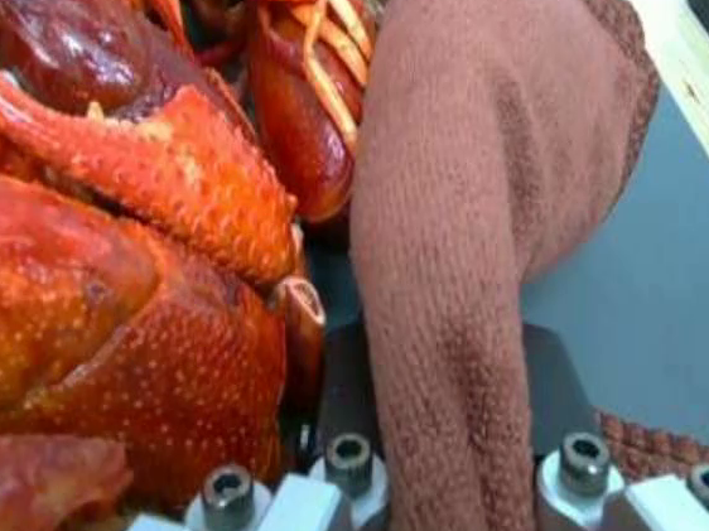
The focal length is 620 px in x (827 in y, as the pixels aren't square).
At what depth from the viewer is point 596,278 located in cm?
22.8

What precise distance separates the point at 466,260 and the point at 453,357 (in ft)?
0.041

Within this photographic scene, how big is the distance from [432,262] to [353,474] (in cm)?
3.0

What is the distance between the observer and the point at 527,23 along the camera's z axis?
13.4 centimetres

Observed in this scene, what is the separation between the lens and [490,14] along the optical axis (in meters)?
0.128

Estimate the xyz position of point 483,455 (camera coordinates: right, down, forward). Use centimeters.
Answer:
(2.1, 2.3, 9.9)

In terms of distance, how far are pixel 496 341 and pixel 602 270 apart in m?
0.149

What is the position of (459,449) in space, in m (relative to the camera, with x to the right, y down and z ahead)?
(0.017, 0.023, 0.099)

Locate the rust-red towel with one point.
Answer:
(477, 220)

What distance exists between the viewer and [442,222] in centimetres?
10.4

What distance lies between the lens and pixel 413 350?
0.341ft

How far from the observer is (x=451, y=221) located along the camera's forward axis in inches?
4.09

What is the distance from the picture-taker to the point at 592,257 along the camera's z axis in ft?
0.766

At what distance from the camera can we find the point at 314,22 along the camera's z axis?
0.143 m
